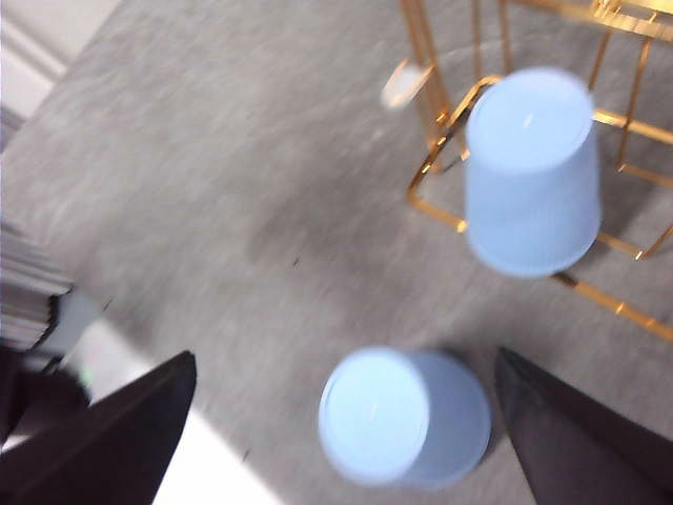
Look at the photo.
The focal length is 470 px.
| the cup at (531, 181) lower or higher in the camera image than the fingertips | higher |
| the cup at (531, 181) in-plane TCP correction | 8.7 centimeters right, then 2.2 centimeters up |
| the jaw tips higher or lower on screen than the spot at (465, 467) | higher |
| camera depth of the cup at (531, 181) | 22.4 centimeters |
